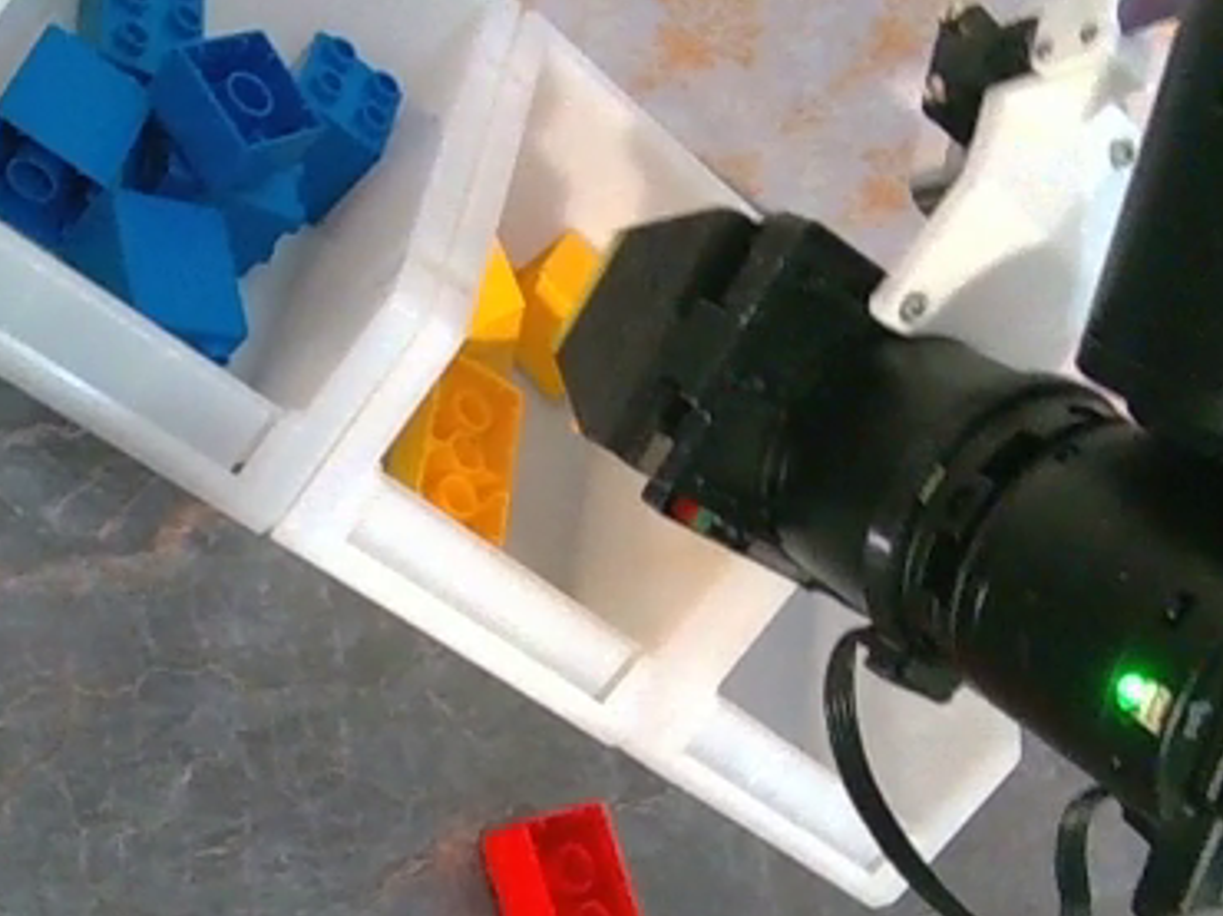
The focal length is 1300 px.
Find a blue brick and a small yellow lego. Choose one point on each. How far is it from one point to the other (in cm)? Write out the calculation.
Blue brick: pixel (233, 110), depth: about 32.8 cm
Small yellow lego: pixel (556, 266), depth: about 42.7 cm
Offset in the image plane: about 9.0 cm
Depth offset = 42.7 - 32.8 = 9.9 cm
Straight-line distance = sqrt(offset in the image plane^2 + depth offset^2) = sqrt(9.0^2 + 9.9^2) = 13.4 cm
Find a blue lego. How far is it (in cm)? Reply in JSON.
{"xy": [348, 94], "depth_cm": 38.3}
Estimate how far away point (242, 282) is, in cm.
38.0
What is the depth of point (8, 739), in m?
0.288
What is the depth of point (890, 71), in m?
0.590
